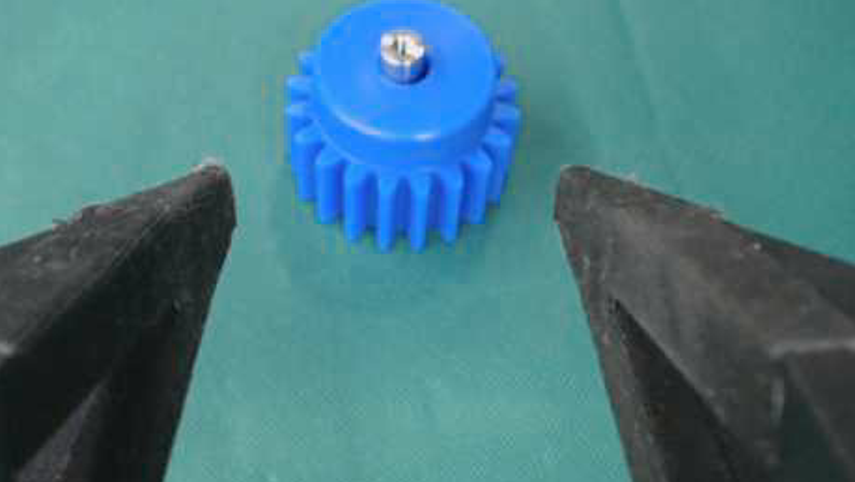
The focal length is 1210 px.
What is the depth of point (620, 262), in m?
0.129
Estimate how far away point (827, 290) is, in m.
0.097
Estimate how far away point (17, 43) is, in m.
0.378
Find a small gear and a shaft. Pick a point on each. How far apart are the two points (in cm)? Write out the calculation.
Small gear: pixel (402, 127), depth ≈ 31.2 cm
Shaft: pixel (402, 53), depth ≈ 31.8 cm
Gap in the image plane ≈ 2.0 cm
Depth gap = 31.8 - 31.2 = 0.6 cm
Straight-line distance = sqrt(gap in the image plane^2 + depth gap^2) = sqrt(2.0^2 + 0.6^2) = 2.1 cm
